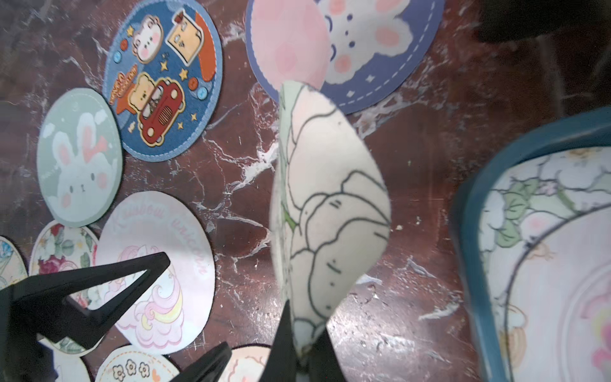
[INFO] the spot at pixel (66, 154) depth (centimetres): 30.3
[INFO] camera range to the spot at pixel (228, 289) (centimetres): 22.8
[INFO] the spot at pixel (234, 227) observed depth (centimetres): 22.6
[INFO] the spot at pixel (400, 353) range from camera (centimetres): 17.9
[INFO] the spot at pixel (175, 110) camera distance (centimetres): 24.5
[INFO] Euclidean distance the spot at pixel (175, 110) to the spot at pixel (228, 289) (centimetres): 19.5
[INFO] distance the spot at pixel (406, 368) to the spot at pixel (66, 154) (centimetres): 47.4
